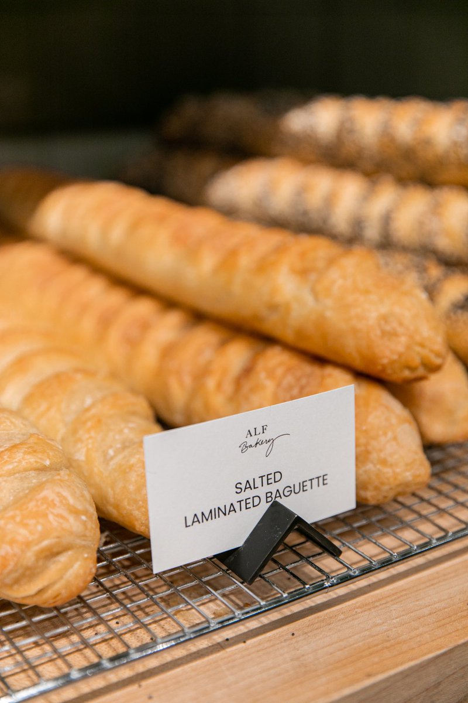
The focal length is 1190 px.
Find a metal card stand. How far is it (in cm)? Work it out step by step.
Position in the image: (270, 541)
Edge pixels: (222, 562), (308, 524)
Size in pixels = sqrt((308 - 222)**2 + (562 - 524)**2) = 94 px
True size ~ 3.8 cm
Depth = focal length * true size / size in pixels = 1190 * 3.8 / 94 = 48.1 cm
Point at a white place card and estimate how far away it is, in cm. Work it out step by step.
Position in the image: (247, 474)
Edge pixels: (150, 514), (352, 428)
Size in pixels = sqrt((352 - 150)**2 + (514 - 428)**2) = 220 px
True size ~ 8.9 cm
Depth = focal length * true size / size in pixels = 1190 * 8.9 / 220 = 48.1 cm
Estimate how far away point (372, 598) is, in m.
0.48
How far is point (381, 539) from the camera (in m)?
0.52
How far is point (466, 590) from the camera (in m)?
0.49
